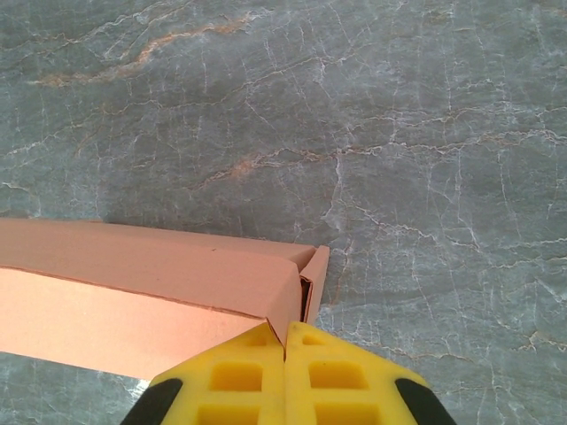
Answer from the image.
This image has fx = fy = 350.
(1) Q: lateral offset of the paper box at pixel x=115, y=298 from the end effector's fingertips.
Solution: Left by 5 cm.
